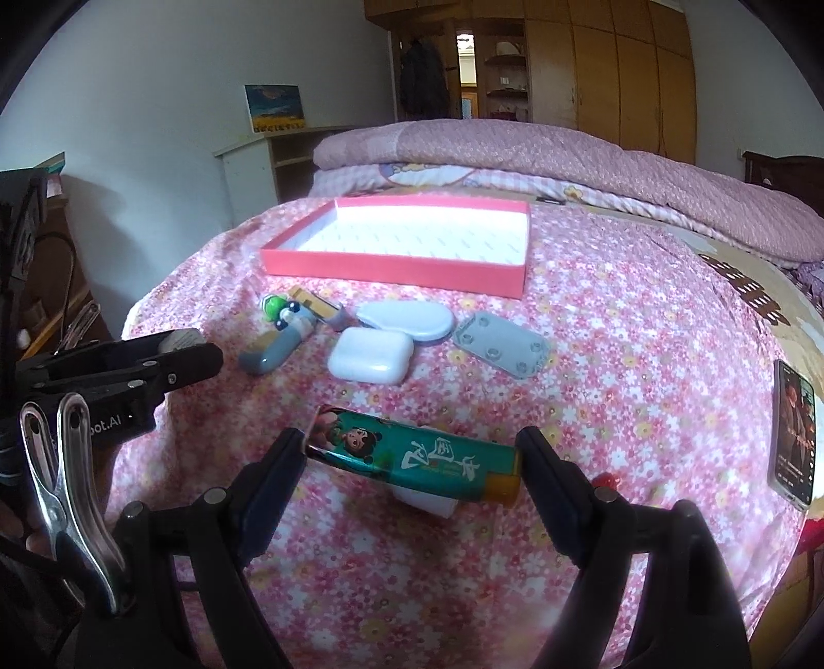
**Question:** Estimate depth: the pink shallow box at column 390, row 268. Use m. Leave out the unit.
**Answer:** 0.273

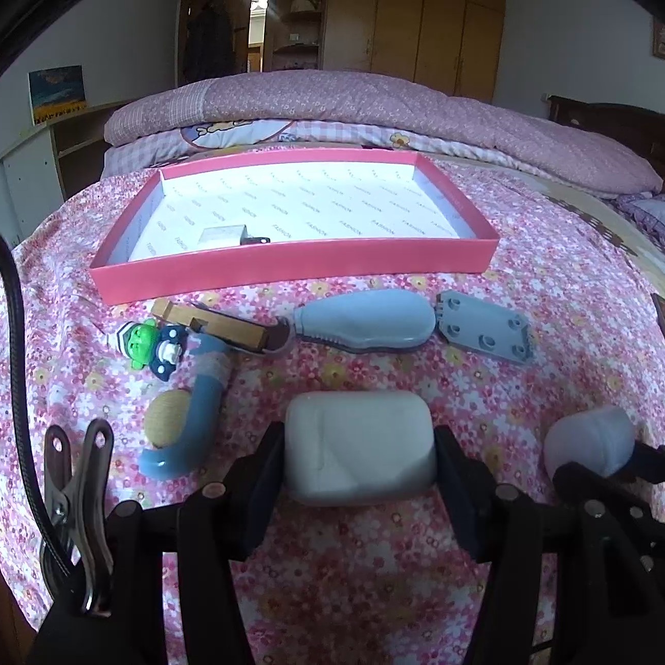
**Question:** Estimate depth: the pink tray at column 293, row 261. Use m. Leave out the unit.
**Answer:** 0.177

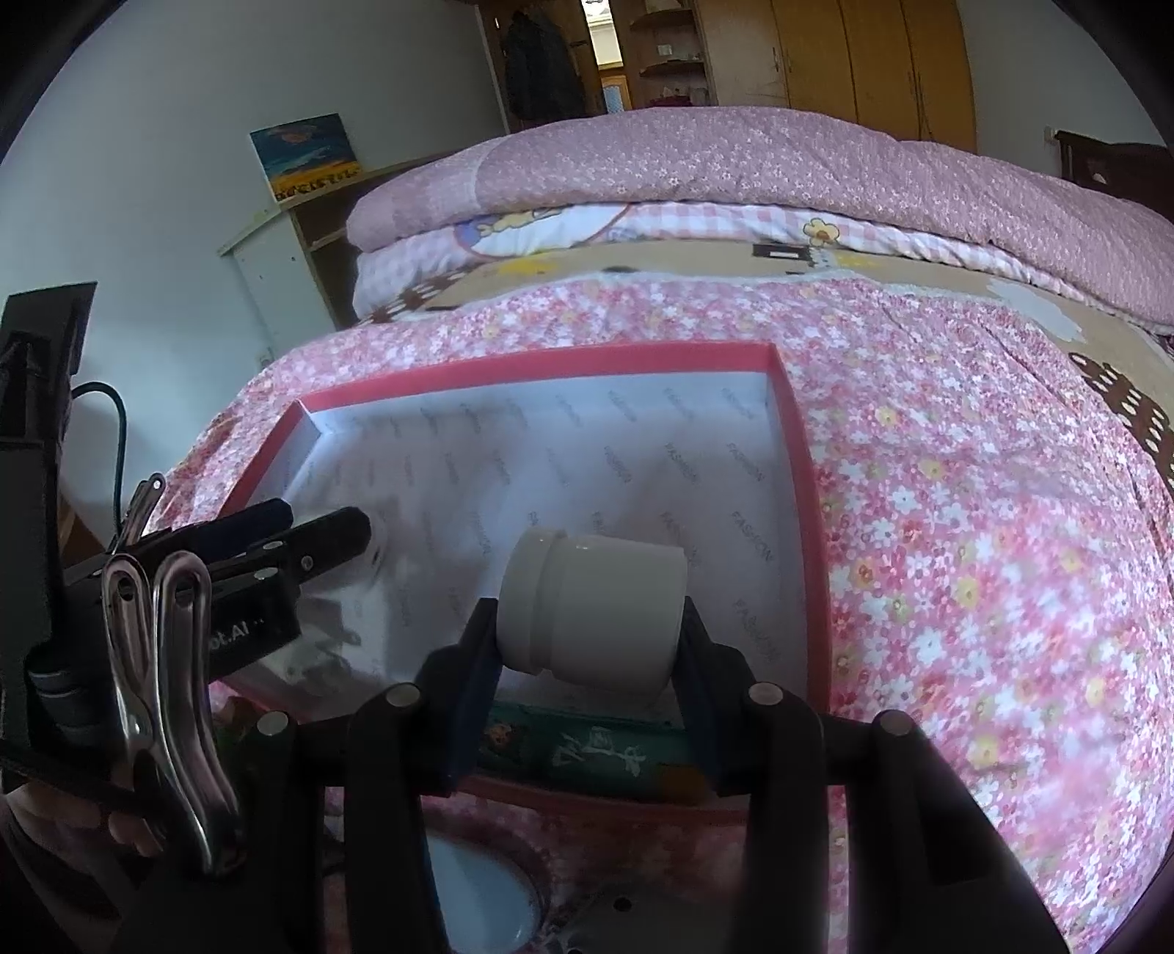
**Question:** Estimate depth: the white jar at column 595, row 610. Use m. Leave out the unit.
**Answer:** 0.100

